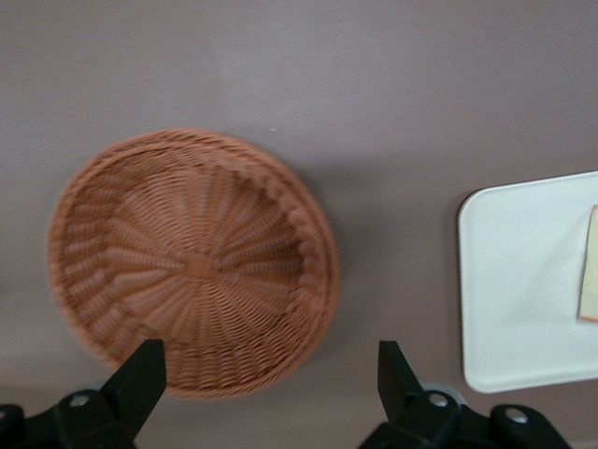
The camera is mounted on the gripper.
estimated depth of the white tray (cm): 41.2
